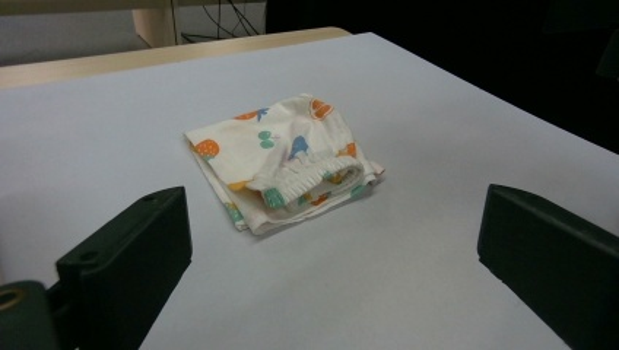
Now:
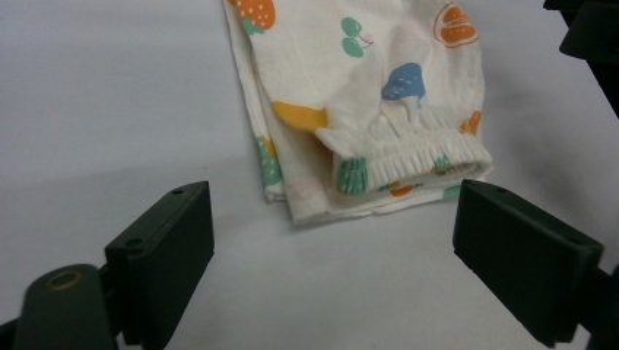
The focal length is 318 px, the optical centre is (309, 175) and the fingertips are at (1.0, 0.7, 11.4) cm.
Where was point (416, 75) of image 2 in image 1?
[300, 140]
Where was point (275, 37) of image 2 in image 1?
[221, 156]
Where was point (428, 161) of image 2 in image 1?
[318, 177]
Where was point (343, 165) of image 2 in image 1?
[265, 195]
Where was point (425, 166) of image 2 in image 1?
[317, 180]
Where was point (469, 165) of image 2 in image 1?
[352, 171]
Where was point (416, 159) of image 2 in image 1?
[310, 179]
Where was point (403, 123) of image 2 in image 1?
[298, 166]
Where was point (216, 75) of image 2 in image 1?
[197, 185]
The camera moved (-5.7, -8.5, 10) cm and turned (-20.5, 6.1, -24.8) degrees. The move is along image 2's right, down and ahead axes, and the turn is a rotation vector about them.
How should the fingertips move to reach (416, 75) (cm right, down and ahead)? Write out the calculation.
Same point in image 1: (300, 140)
Lens distortion: small
With the camera's turn undone = (300, 140) rotated by (20.5, -6.1, 24.8) degrees = (308, 9)
Parallax in x = 308 - 416 = -108 px
Pixels from centre = 308 - 309 = -1 px
Depth = (focal length * move right - pixels from centre * move ahead) / parallax = (318 * (-5.7) - (-1) * 10) / (-108) = (-1812.6 - (-10)) / (-108) = -1802.6 / (-108) = 16.7 cm
Right of the camera = (x - centre x) * depth / focal length = (416 - 309) * 16.7 / 318 = 5.6 cm
Down from the camera = (y - centre y) * depth / focal length = (75 - 175) * 16.7 / 318 = -5.3 cm
From the fingertips = (right, down, depth) - fingertips = (5.6, -5.3, 16.7) - (1.0, 0.7, 11.4) = (4.6, -6.0, 5.3) cm
Is that point where the fingertips would close? no
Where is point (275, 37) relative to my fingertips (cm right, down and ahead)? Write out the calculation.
Same point in image 1: (221, 156)
Lens distortion: small
With the camera's turn undone = (221, 156) rotated by (20.5, -6.1, 24.8) degrees = (217, -16)
Parallax in x = 217 - 275 = -58 px
Pixels from centre = 217 - 309 = -92 px
Depth = (focal length * move right - pixels from centre * move ahead) / parallax = (318 * (-5.7) - (-92) * 10) / (-58) = (-1812.6 - (-920)) / (-58) = -892.6 / (-58) = 15.4 cm
Right of the camera = (x - centre x) * depth / focal length = (275 - 309) * 15.4 / 318 = -1.6 cm
Down from the camera = (y - centre y) * depth / focal length = (37 - 175) * 15.4 / 318 = -6.7 cm
From the fingertips = (right, down, depth) - fingertips = (-1.6, -6.7, 15.4) - (1.0, 0.7, 11.4) = (-2.6, -7.4, 4.0) cm
Is that point where the fingertips would close? no
